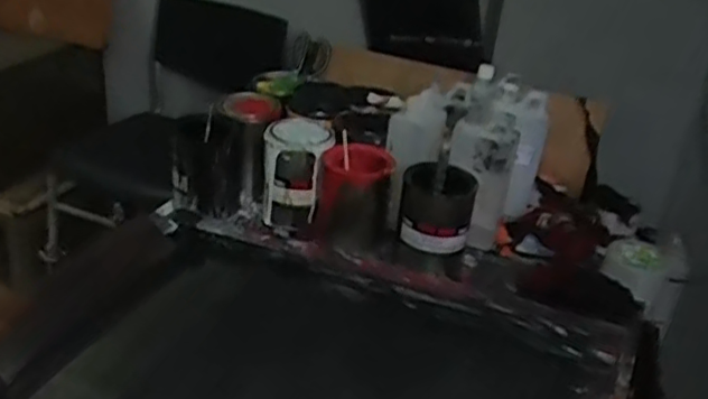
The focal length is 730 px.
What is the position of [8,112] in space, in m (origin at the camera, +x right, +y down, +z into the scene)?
(-0.712, -0.179, 1.508)

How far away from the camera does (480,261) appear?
1.091 meters

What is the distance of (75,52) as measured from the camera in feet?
5.121

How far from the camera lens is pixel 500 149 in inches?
41.13

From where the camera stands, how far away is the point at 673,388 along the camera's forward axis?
131.5cm

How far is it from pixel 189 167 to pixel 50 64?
0.639m

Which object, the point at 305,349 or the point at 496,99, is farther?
the point at 496,99

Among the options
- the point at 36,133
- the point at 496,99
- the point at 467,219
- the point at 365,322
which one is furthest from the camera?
the point at 36,133

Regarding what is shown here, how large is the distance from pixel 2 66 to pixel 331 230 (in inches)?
33.31

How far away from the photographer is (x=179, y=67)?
1.534 m

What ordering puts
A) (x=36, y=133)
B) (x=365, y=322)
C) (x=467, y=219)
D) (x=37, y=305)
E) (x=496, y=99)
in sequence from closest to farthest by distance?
1. (x=37, y=305)
2. (x=365, y=322)
3. (x=467, y=219)
4. (x=496, y=99)
5. (x=36, y=133)

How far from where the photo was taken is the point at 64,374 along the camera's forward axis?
82.8cm

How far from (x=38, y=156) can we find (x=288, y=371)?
2.881 ft

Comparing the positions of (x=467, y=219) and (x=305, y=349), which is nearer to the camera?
(x=305, y=349)

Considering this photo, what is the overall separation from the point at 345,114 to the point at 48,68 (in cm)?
74.1

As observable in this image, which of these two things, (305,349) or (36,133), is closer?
(305,349)

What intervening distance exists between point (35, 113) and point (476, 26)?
35.91 inches

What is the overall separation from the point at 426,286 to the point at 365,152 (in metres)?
0.222

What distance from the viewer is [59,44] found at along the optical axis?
1.578 meters

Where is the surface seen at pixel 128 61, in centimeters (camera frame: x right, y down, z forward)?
(-49.7, -30.5, 161.1)

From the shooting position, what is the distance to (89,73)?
1.581 meters

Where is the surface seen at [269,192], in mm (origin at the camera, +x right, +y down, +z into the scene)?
(-128, -11, 1104)

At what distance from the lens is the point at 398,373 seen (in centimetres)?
88.7
